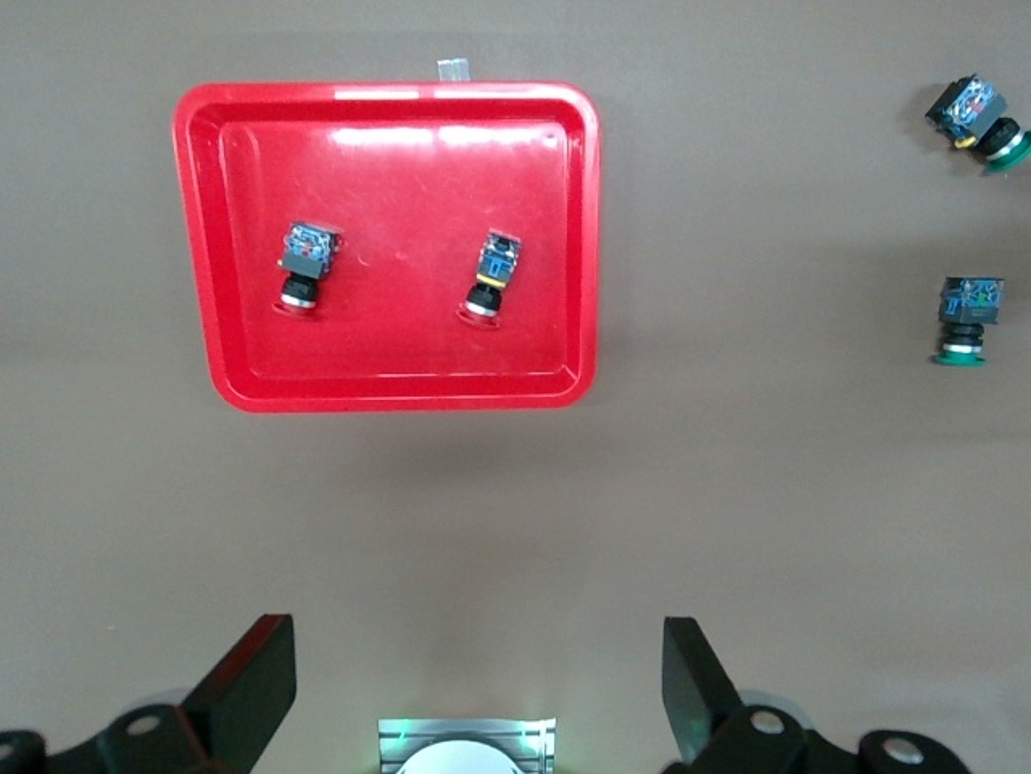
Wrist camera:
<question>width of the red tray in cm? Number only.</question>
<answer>33.2</answer>
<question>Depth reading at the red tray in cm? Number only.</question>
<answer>56.2</answer>
